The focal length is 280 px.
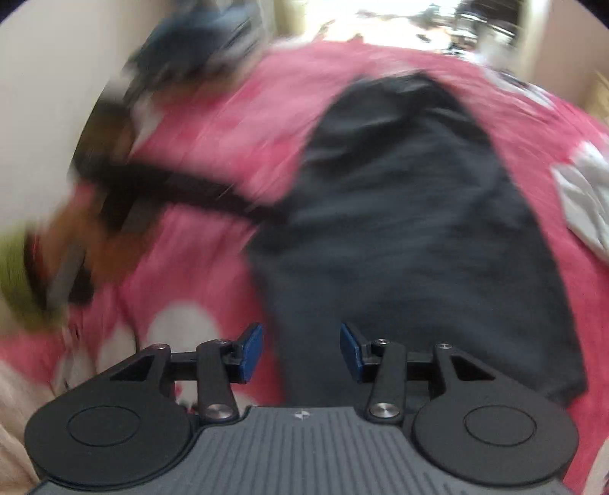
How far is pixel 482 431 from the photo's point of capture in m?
0.042

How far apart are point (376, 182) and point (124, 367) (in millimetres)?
286

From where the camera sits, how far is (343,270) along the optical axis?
250mm

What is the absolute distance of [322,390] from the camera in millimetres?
203

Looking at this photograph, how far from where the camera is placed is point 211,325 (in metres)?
0.242

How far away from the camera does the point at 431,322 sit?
0.710 ft

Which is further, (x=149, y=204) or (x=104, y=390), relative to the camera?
(x=149, y=204)

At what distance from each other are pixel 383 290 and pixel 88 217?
24.8 cm

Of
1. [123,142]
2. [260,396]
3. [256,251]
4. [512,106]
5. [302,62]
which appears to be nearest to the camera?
[123,142]

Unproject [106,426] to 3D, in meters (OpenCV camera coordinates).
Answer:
(-0.042, 0.035, 0.042)

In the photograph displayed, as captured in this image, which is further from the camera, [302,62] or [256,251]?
[302,62]

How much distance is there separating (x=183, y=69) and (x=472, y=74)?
0.578 meters

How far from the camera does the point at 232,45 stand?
1.241 feet

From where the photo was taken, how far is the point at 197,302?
25.4 cm

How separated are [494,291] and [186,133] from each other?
0.458 meters

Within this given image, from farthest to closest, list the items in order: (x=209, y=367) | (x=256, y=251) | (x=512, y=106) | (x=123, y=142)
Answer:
(x=512, y=106), (x=256, y=251), (x=123, y=142), (x=209, y=367)

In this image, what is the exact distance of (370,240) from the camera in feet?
0.855

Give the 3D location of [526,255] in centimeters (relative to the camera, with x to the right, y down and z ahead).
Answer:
(23.5, -0.7, 23.2)

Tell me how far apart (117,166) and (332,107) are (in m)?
0.271

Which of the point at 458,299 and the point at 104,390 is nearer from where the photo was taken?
the point at 104,390

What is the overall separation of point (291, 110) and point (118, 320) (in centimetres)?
36.6

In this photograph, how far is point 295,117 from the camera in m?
0.371

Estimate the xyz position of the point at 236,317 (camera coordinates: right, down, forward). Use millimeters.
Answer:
(-60, 49, 242)
